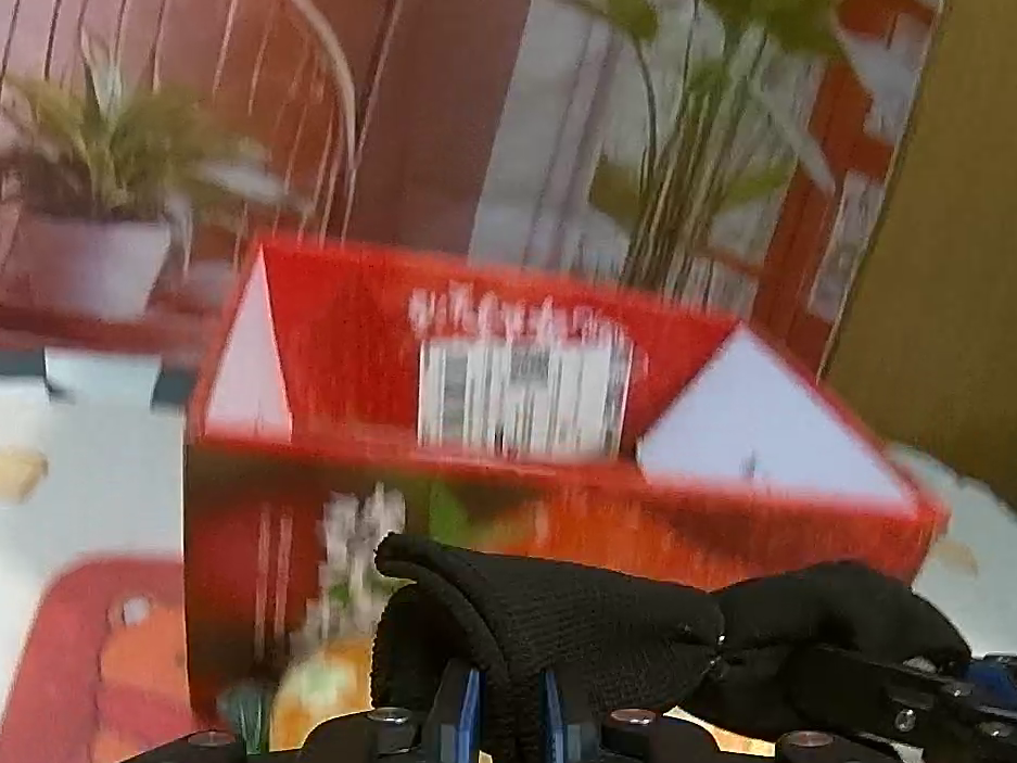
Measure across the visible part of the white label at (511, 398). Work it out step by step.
Real size ≈ 12.8 cm
Opposite edges: (419, 398), (625, 398)
Size in pixels = 625 − 419 = 206 px
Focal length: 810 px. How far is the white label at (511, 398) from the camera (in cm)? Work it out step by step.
Distance = focal length × real size ÷ size in pixels = 810 × 12.8 ÷ 206 = 50.3 cm
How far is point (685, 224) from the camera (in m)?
0.701
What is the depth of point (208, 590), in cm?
26.6
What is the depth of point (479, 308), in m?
0.459
